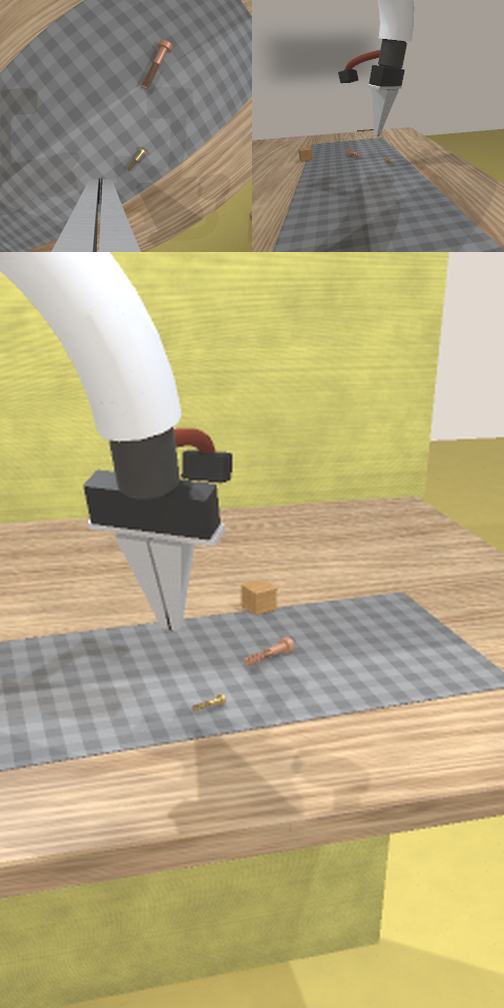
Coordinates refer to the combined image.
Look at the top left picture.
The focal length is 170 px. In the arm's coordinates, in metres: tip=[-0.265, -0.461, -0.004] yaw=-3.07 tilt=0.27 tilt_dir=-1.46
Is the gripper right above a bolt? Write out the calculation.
Bolt: at (137, 158)
Going straight down, the gripper lands at: (104, 153)
Error right in the image: about 0.035 m
Error up in the image: about -0.005 m
Image right, in the arm's axes = (cos(yaw), sin(yaw)) = (cos(-3.07), sin(-3.07)) = (-0.997, -0.072)
Image up, in the arm's axes = (-sin(yaw), cos(yaw)) = (0.072, -0.997)
Move = error right * image right + error up * image up = 0.035 * (-0.997, -0.072) + (-0.005) * (0.072, -0.997) = (-0.035, 0.002) m
Target = tip + move = (-0.265, -0.461) + (-0.035, 0.002) = (-0.300, -0.459) m
Distance to move = sqrt((-0.035)^2 + 0.002^2) = 0.035 m
Lined up (within 0.02 m)? 0.035 >= 0.02, so no
